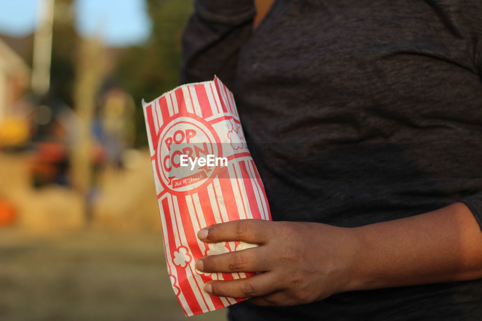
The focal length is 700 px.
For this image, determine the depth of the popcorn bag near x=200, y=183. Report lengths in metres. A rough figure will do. 0.60
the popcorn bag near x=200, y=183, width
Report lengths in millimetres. 91
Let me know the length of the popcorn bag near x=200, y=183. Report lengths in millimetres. 200
